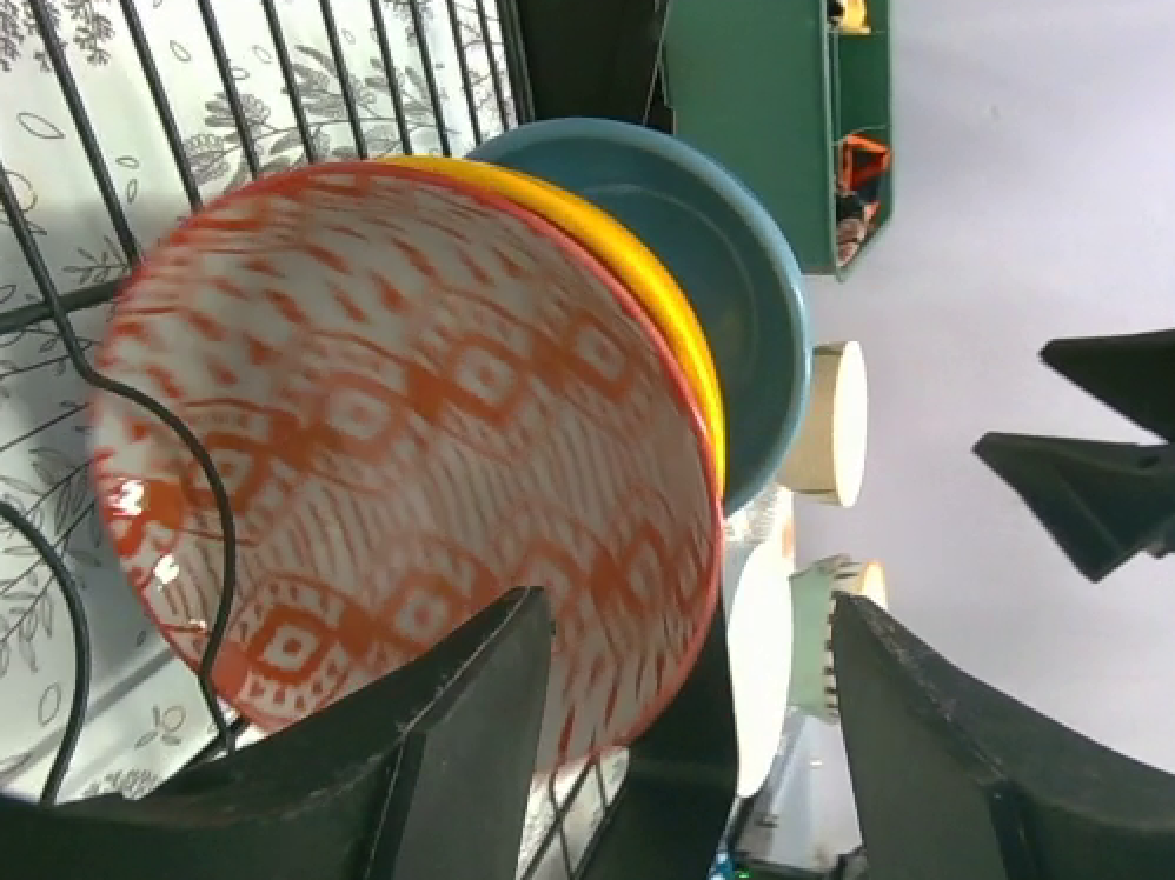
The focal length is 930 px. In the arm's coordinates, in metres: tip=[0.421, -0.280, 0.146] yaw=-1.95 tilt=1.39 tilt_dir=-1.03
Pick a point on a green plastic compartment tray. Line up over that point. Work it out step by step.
Green plastic compartment tray: at (771, 90)
Going straight down, the gripper lands at: (244, 595)
Error right in the image ≈ 0.280 m
Error up in the image ≈ 0.219 m
Image right, in the arm's axes = (cos(yaw), sin(yaw)) = (cos(-1.95), sin(-1.95)) = (-0.370, -0.929)
Image up, in the arm's axes = (-sin(yaw), cos(yaw)) = (0.929, -0.370)
Move = error right × image right + error up × image up = 0.280 × (-0.370, -0.929) + 0.219 × (0.929, -0.370) = (0.100, -0.341) m
New position = tip + move = (0.421, -0.280) + (0.100, -0.341) = (0.521, -0.621) m
Length of the move = √(0.100² + (-0.341)²) = 0.355 m
Already lined up (within 0.02 m)? 0.355 ≥ 0.02, so no
